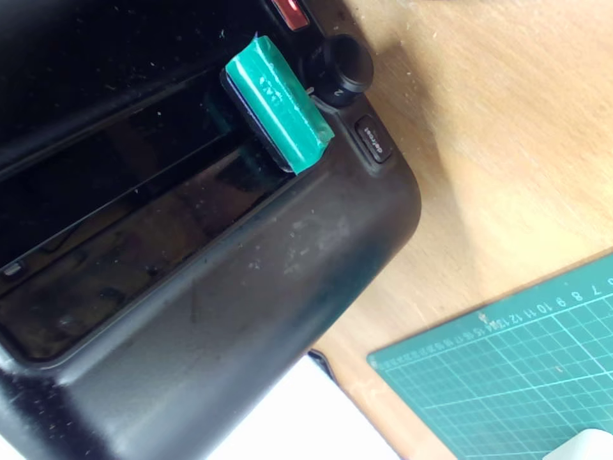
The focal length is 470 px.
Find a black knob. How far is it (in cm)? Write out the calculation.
Pixel: (340, 62)
Endpoints: (317, 96), (362, 46)
Size in the image = sqrt((362 - 317)^2 + (96 - 46)^2) = 67 px
Real size: about 3.6 cm
Depth = focal length * real size / size in the image = 470 * 3.6 / 67 = 25.3 cm
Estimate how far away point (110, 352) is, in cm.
16.5
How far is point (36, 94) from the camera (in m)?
0.17
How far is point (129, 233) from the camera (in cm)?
17.7
